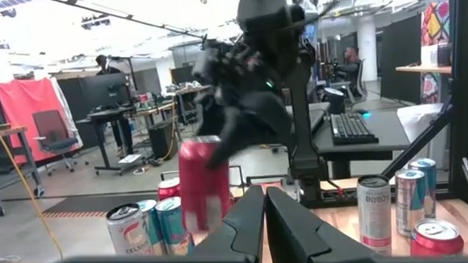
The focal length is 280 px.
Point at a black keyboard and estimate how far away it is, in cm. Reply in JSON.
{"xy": [350, 131], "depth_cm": 108.4}
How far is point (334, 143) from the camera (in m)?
1.054
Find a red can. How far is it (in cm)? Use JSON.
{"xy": [437, 240], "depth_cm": 38.8}
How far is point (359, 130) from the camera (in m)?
1.096
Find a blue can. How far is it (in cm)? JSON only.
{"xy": [425, 164], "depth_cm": 59.7}
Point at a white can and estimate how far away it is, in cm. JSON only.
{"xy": [373, 184], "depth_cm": 51.3}
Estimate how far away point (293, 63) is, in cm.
37.9
